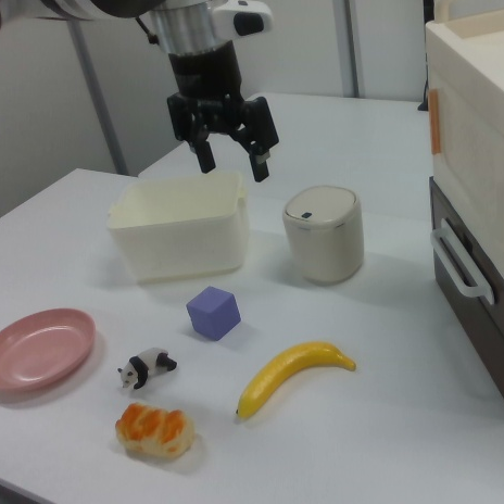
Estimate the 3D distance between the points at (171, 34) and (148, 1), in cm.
7.0
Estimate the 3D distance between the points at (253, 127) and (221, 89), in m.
0.06
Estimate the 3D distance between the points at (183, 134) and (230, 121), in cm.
9.3
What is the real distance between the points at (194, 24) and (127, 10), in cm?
8.5
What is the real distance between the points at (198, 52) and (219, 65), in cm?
2.7
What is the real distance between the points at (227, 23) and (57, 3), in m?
0.17
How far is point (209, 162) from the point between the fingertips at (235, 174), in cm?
4.4
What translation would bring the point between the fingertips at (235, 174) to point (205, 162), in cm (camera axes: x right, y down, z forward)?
-4.0, -1.7, 1.3
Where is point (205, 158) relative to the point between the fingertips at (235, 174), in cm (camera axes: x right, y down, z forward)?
-4.0, -2.2, 1.1
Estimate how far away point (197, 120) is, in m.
0.80
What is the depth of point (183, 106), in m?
0.82
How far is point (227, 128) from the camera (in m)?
0.78
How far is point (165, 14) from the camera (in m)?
0.70
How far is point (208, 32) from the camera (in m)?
0.71
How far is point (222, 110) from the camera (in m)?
0.78
